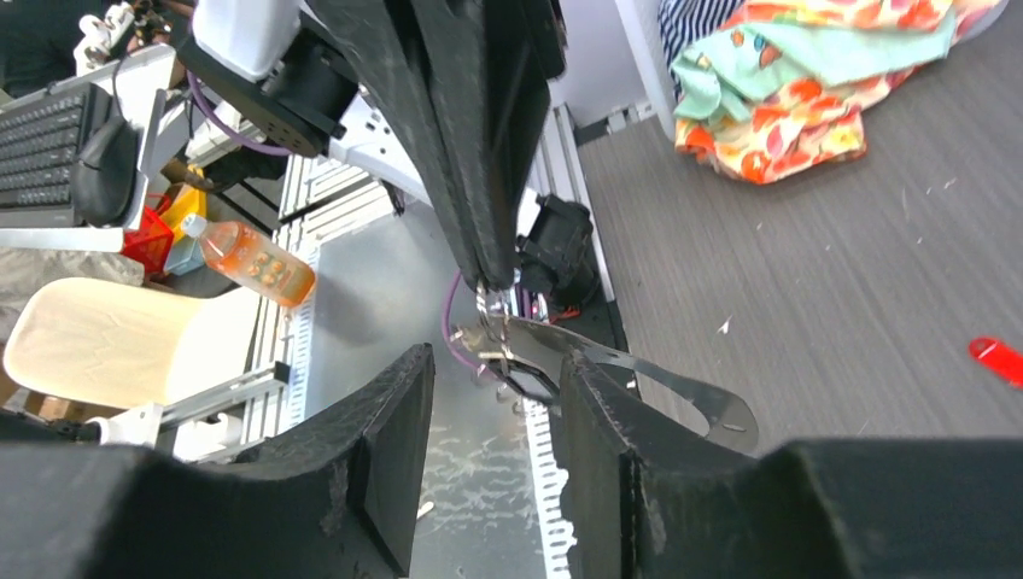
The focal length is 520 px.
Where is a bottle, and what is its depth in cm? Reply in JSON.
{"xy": [243, 253], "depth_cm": 73.9}
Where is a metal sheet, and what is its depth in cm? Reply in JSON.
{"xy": [385, 272], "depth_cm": 79.3}
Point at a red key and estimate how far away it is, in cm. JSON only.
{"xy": [999, 358], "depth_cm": 41.4}
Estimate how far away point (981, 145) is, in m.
0.49
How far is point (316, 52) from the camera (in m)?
0.43
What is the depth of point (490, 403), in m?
0.61
